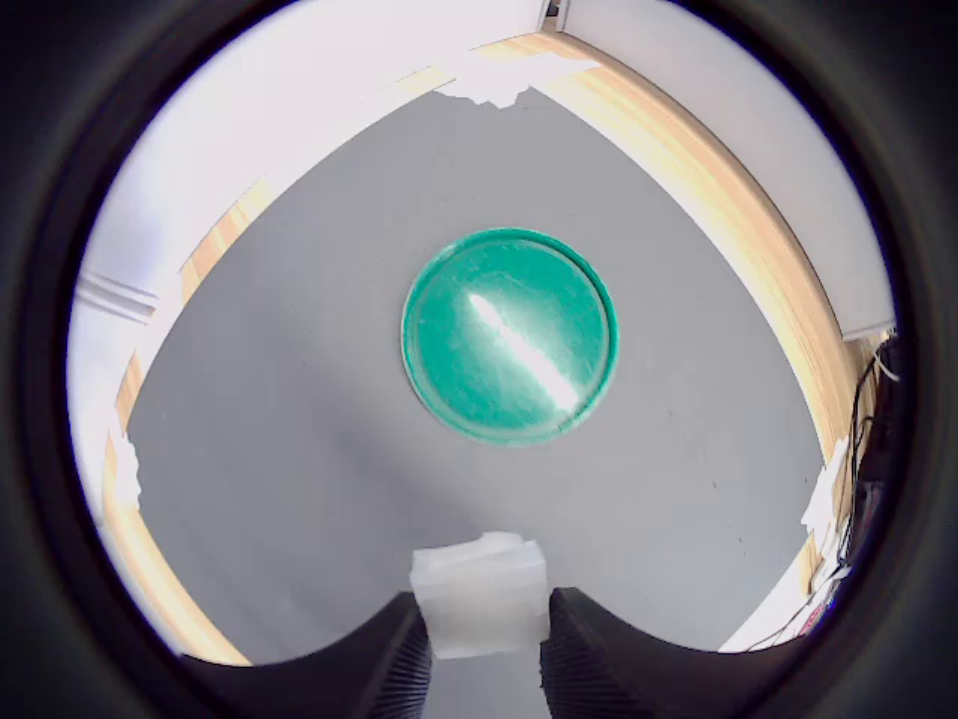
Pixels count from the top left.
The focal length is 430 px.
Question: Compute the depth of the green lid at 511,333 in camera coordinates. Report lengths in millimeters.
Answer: 169 millimeters.

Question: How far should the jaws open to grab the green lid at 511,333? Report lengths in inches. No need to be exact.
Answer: 3 inches.

